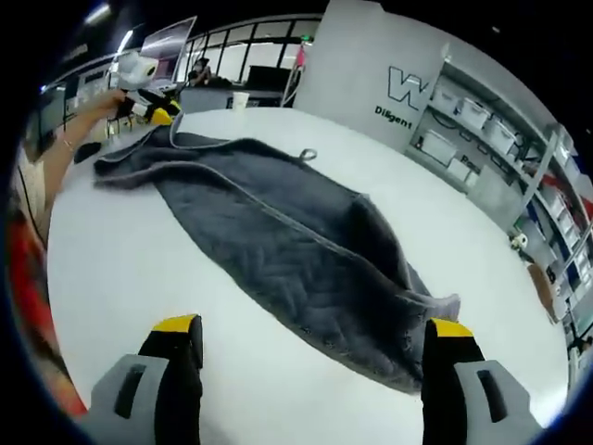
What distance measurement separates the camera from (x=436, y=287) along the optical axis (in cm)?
22.3

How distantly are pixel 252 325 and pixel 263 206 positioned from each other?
13.9cm

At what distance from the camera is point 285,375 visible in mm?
115

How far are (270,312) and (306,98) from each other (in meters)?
2.961

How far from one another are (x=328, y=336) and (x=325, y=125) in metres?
0.891

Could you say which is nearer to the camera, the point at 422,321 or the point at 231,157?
the point at 422,321

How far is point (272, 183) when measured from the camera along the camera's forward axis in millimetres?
291

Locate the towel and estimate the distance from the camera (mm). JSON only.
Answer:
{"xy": [287, 246], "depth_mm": 198}

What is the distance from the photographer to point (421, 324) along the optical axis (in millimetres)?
117

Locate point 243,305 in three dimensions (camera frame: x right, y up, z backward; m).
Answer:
(-0.054, -0.063, -0.149)

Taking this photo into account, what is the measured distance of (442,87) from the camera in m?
1.369

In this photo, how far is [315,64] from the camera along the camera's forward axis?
6.551 ft

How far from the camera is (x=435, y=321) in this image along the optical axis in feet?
0.301

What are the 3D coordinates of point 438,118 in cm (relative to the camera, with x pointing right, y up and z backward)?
(163.9, 140.2, -173.8)

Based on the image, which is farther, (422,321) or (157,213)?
(157,213)

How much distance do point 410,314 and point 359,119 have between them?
2774 millimetres

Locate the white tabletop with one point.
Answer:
(130, 306)

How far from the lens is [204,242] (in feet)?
0.585

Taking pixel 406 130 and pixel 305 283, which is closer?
pixel 305 283
